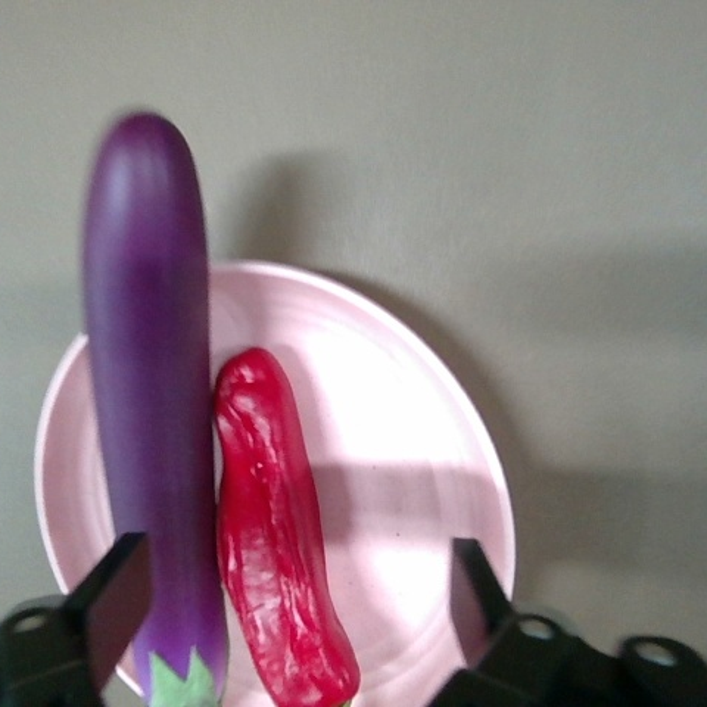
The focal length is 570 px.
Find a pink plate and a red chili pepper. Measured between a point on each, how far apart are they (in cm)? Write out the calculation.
Pink plate: at (401, 452), depth ≈ 21.1 cm
Red chili pepper: at (270, 545), depth ≈ 20.2 cm
Gap in the image plane ≈ 5.7 cm
Depth gap = 21.1 - 20.2 = 0.9 cm
Distance = sqrt(gap in the image plane^2 + depth gap^2) = sqrt(5.7^2 + 0.9^2) = 5.8 cm
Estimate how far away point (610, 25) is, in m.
0.181
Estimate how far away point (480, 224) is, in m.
0.200
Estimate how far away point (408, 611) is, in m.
0.220
